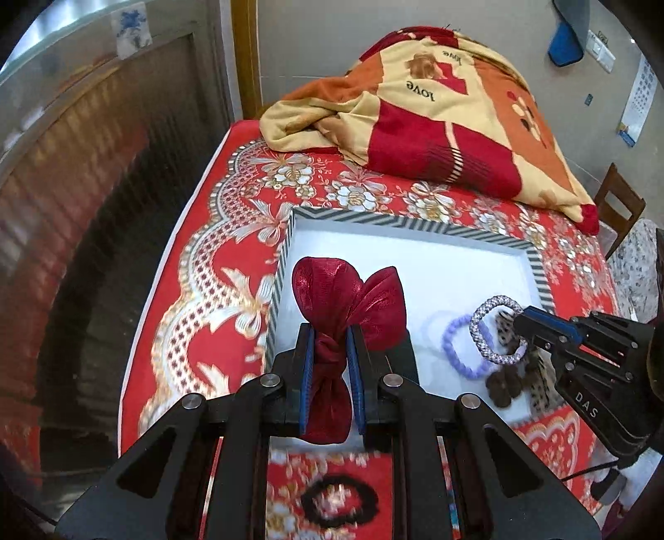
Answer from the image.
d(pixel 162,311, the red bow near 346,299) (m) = 0.21
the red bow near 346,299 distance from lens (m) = 0.13
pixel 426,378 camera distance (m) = 0.22
